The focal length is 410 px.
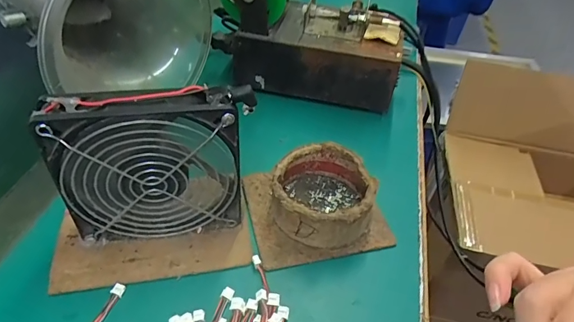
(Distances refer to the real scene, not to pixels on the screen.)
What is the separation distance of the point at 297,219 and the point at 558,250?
2.361 ft

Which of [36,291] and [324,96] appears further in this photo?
[324,96]

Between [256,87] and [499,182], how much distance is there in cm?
69.8

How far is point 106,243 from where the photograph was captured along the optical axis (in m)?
0.315

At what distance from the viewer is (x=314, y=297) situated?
294mm

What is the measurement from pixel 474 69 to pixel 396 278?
606mm

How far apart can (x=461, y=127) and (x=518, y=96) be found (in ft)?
0.456

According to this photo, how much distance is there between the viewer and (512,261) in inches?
8.39

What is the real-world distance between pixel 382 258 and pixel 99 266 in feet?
0.706

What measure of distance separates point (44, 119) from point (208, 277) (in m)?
0.152

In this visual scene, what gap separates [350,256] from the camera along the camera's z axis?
32.2 centimetres

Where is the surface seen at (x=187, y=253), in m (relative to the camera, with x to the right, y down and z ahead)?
(-0.076, 0.071, 0.313)

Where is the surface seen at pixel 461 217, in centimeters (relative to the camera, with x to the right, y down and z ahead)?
(30.9, 10.1, 72.1)

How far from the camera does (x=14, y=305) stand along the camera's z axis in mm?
277

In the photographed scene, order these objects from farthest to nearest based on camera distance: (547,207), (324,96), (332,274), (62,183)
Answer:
(547,207)
(324,96)
(332,274)
(62,183)

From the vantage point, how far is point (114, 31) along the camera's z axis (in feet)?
1.429

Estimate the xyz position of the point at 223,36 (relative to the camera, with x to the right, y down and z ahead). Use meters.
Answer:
(-0.072, -0.140, 0.460)

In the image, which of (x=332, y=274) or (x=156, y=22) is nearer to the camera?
(x=332, y=274)

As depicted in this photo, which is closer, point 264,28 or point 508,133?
point 264,28

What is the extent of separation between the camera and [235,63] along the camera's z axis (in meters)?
0.464

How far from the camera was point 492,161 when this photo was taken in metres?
0.910

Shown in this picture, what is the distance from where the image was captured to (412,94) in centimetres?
50.3

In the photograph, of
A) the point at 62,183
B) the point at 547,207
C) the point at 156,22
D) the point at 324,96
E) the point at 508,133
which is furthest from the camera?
the point at 508,133
